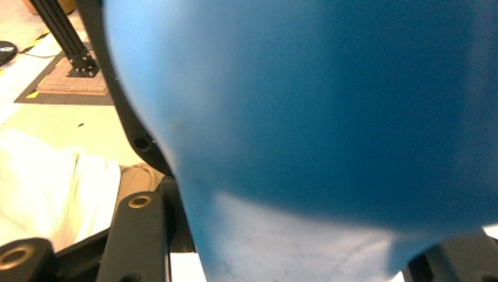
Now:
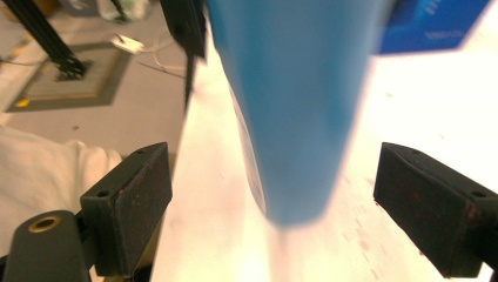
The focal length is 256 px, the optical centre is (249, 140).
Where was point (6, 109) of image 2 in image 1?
[15, 100]
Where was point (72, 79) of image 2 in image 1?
[83, 75]
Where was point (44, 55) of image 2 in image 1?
[58, 49]
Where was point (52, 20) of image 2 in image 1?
[72, 17]
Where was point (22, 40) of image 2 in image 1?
[40, 33]
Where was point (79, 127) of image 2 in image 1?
[84, 124]
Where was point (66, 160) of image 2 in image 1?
[64, 171]
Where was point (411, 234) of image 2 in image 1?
on the gripper
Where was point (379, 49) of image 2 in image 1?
hidden
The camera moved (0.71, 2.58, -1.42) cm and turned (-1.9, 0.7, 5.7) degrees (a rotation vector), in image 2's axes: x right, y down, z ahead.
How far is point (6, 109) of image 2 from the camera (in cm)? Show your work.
Same point in image 1: (15, 100)
Lens distortion: small
With the camera's turn undone = (15, 100) rotated by (1.9, -0.7, -5.7) degrees = (5, 115)
Parallax in y = 115 − 109 = 6 px, too small to triangulate
Depth ≈ 132.4 cm
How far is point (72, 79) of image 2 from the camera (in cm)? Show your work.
Same point in image 1: (83, 75)
Lens distortion: small
With the camera's turn undone = (83, 75) rotated by (1.9, -0.7, -5.7) degrees = (71, 83)
Parallax in y = 83 − 79 = 4 px, too small to triangulate
Depth ≈ 140.9 cm
